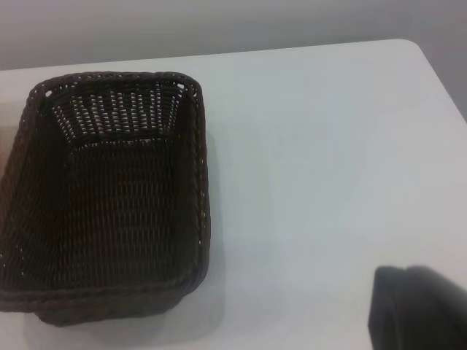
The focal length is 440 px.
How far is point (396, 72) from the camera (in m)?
0.699
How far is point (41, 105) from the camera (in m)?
0.519
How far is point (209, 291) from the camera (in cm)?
47.5
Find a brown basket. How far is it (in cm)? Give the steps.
Pixel: (104, 202)
Edge pixels: (105, 72), (105, 318)
Size in pixels = 318 − 72 = 246 px
True size ≈ 29.0 cm
Depth = focal length × true size ÷ size in pixels = 440 × 29.0 ÷ 246 = 51.9 cm
